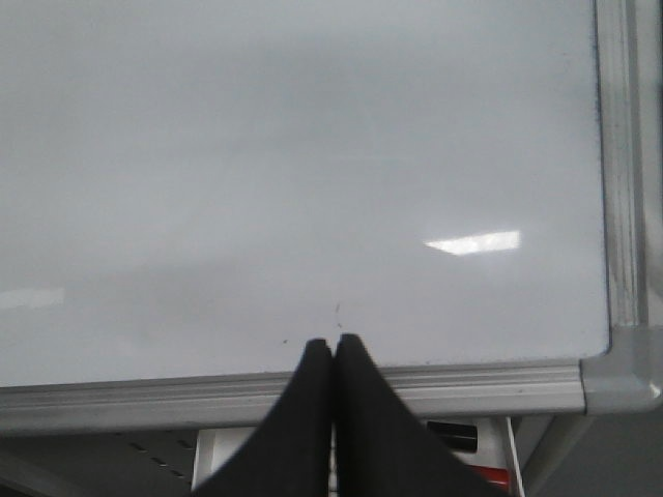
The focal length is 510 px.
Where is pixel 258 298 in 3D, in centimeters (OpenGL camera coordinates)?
(-2.9, -2.3, -19.4)

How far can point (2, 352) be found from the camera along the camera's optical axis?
210mm

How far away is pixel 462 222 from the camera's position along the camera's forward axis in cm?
18.3

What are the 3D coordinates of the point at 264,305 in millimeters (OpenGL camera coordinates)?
(-27, -26, -194)

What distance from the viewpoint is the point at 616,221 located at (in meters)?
0.176

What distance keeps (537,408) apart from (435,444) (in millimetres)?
126

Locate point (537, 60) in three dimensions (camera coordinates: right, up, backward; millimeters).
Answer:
(70, 61, -177)

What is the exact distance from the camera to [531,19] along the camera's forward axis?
0.176 meters

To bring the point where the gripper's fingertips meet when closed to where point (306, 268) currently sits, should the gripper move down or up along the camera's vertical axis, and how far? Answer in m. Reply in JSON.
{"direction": "up", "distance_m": 0.020}

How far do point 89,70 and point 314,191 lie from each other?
9.6 centimetres

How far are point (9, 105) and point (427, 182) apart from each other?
0.162 meters

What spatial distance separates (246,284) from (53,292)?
0.257ft

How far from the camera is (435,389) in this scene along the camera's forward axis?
0.184 meters

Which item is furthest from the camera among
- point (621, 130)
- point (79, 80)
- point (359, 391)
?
point (79, 80)

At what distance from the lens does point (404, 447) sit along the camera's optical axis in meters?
0.072

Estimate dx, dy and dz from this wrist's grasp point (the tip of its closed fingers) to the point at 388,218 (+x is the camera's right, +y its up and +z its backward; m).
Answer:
(0.019, 0.039, -0.069)

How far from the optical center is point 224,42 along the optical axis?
0.186 m

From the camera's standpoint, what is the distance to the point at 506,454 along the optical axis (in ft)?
1.023

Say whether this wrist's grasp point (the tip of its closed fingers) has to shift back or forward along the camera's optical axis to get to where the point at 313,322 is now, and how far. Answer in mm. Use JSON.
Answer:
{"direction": "forward", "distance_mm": 75}

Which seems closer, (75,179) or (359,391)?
(359,391)

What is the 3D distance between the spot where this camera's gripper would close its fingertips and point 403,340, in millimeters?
74

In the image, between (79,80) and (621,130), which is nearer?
(621,130)

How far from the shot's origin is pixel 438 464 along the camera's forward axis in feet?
0.221

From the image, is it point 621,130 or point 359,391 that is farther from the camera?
point 621,130

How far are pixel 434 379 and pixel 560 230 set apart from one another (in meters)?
0.070

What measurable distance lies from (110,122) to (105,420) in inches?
4.51

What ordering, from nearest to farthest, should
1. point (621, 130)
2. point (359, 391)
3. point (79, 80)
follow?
point (359, 391) < point (621, 130) < point (79, 80)
